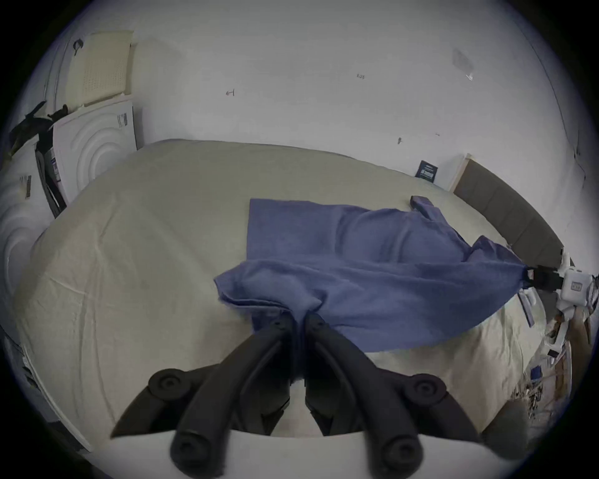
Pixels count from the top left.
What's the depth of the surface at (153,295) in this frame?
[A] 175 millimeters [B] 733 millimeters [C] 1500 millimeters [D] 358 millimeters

A

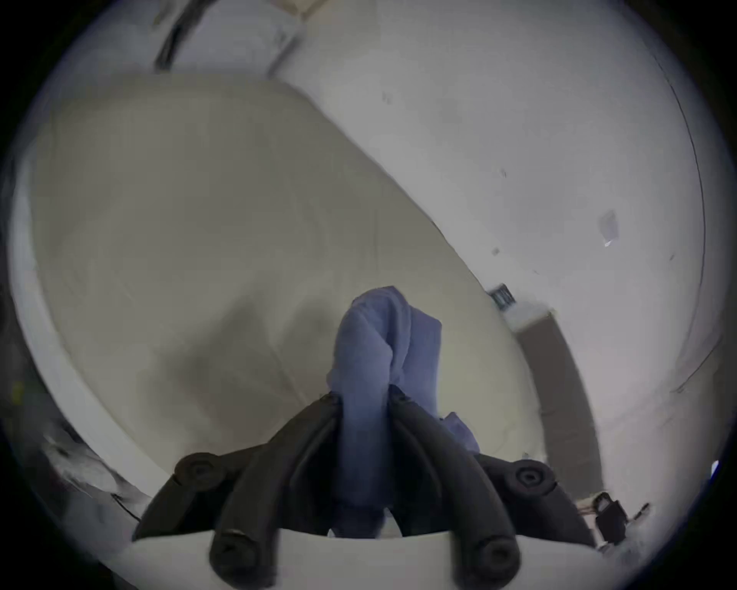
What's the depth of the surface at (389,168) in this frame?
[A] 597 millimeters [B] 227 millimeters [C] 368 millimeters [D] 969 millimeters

D

